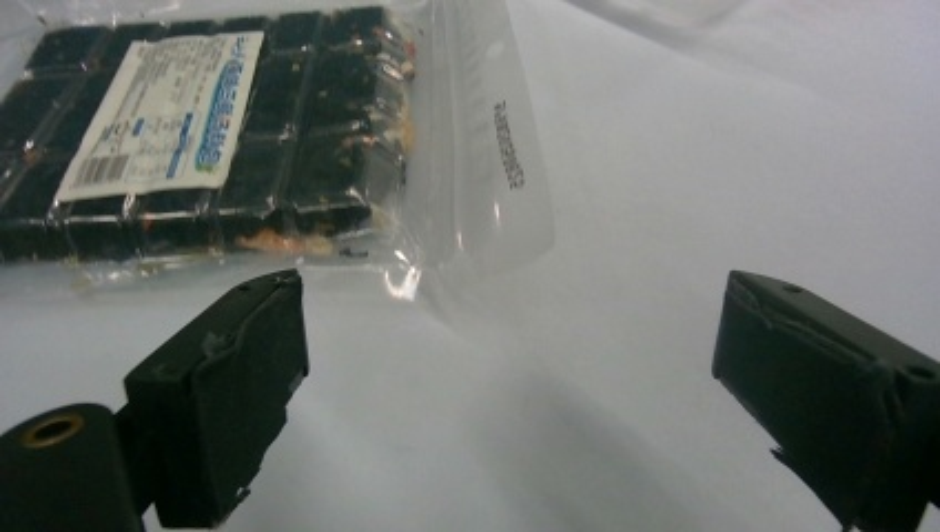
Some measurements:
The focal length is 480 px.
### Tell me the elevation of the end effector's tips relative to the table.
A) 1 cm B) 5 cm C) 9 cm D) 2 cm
B

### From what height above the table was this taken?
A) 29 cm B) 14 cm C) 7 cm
B

